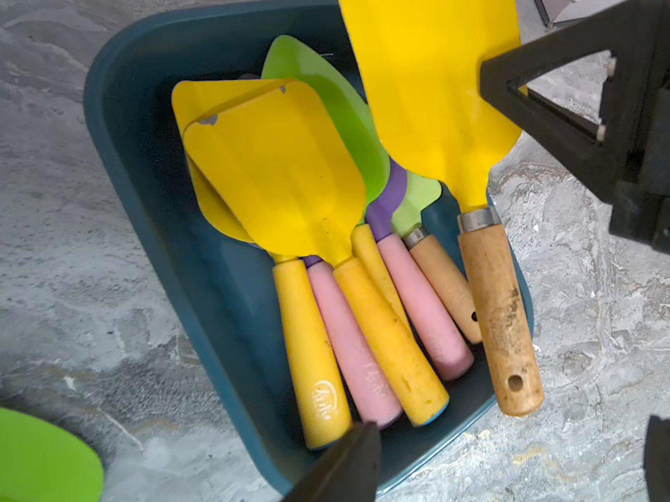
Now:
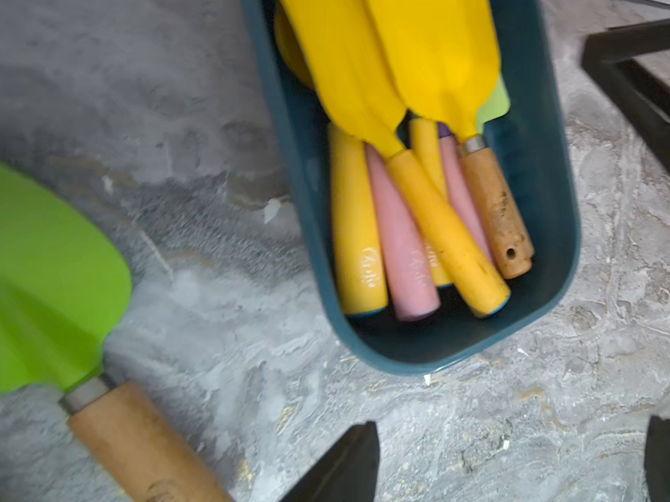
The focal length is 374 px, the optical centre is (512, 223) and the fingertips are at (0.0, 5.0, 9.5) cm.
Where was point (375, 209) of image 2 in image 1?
[326, 331]
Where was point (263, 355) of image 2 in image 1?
[240, 494]
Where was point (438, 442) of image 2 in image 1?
out of view
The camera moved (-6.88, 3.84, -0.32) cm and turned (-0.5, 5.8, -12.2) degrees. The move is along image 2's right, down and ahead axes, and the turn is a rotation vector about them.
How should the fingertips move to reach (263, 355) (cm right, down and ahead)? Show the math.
Match in image 1: (240, 494)
Lens distortion: small
Corrected for the turn = (240, 494) rotated by (0.5, -5.8, 12.2) degrees = (122, 441)
Parallax in x = 122 − 263 = -141 px
Pixels from centre = 122 − 512 = -390 px
Depth = (focal length × move right − pixels from centre × move ahead) / parallax = (374 × (-6.88) − (-390) × (-0.32)) / (-141) = (-2573.12 − 124.8) / (-141) = -2697.92 / (-141) = 19.1 cm
Right of the camera ≈ -12.7 cm
Down from the camera ≈ 6.3 cm
From the fingertips = (right, down, depth) − fingertips = (-12.7, 6.3, 19.1) − (0.0, 5.0, 9.5) = (-12.7, 1.3, 9.6) cm
Is that point where the fingertips would close? no
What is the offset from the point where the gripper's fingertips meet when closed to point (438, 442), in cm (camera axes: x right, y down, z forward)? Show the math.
Match in image 1: out of view, so can't triangulate
Depth ≈ 25.2 cm
Right of the camera ≈ -5.0 cm
Down from the camera ≈ 13.8 cm
From the fingertips = (right, down, depth) − fingertips = (-5.0, 13.8, 25.2) − (0.0, 5.0, 9.5) = (-5.0, 8.8, 15.7) cm
Is that point where the fingertips would close? no
